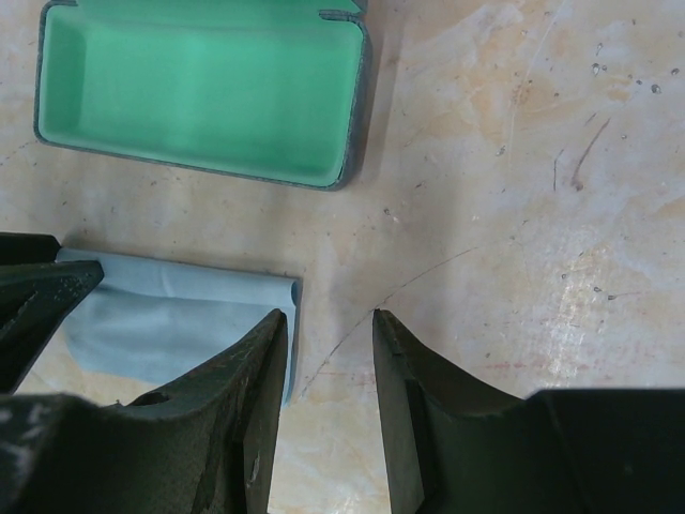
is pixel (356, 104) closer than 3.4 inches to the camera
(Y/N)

N

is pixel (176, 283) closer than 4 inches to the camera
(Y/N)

N

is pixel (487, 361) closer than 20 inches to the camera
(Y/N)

Y

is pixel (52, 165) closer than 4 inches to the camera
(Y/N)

N

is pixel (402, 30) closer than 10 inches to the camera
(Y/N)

Y

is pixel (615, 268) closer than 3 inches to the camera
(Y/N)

N

